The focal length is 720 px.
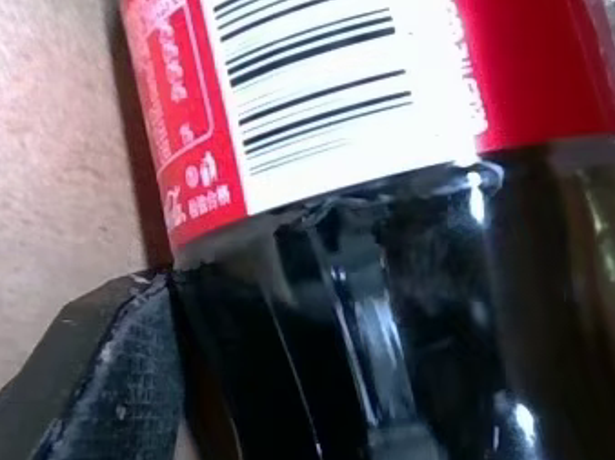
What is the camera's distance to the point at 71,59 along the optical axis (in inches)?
4.19

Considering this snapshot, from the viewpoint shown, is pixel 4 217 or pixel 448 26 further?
pixel 4 217

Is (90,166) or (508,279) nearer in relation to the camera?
(508,279)

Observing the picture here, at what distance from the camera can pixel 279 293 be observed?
0.247 ft

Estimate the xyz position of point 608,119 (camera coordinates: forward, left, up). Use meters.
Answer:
(0.079, -0.034, 0.013)

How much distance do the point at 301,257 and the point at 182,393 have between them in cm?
3.0

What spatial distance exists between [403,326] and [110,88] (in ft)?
0.201

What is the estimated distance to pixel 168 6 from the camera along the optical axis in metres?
0.089

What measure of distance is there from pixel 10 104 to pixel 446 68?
6.3 centimetres

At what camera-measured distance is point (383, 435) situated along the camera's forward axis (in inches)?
2.84

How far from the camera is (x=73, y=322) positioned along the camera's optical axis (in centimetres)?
7.9

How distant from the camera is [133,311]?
8.0cm

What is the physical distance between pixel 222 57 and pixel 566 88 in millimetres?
38

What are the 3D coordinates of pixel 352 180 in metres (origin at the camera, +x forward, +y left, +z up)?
(0.071, -0.005, 0.005)

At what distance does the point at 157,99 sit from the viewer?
0.093m

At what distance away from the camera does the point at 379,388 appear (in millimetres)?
72

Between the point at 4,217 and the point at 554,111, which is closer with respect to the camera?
the point at 554,111

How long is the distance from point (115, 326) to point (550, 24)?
5.6cm

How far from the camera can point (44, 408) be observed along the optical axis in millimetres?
68

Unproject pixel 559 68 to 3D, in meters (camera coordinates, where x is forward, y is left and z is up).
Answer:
(0.074, -0.027, 0.017)

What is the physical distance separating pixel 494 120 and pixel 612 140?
0.70 inches
